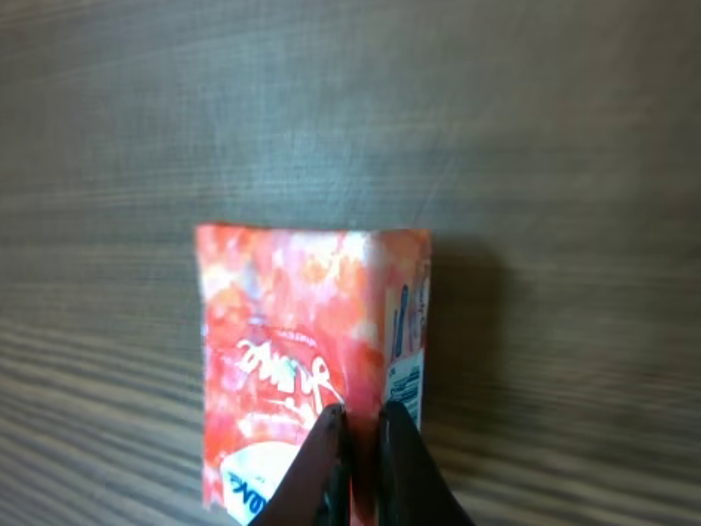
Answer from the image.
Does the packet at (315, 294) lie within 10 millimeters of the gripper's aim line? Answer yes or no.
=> no
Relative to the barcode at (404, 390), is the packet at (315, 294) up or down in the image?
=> up
